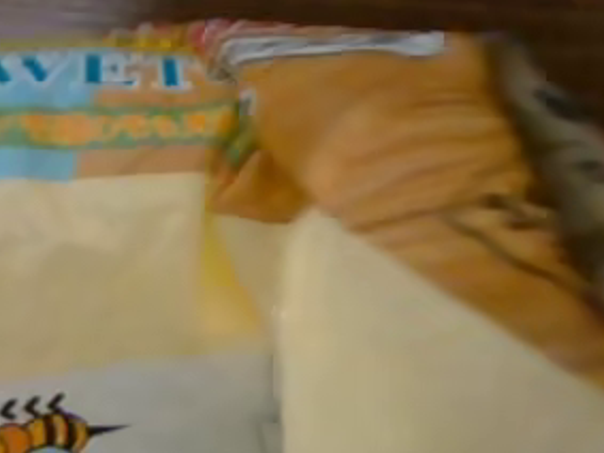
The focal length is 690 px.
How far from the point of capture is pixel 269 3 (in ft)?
0.324

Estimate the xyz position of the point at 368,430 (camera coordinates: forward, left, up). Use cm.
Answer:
(5.9, -0.6, -1.7)

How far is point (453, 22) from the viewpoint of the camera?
0.285 feet

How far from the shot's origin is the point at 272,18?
0.100 metres

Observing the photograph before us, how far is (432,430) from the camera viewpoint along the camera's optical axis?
5.5 cm

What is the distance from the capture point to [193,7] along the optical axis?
0.105m

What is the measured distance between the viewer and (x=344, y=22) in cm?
9.4

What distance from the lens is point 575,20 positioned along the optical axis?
0.079 m

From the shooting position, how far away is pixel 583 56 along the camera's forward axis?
0.081 metres

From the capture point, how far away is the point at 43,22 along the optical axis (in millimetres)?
121
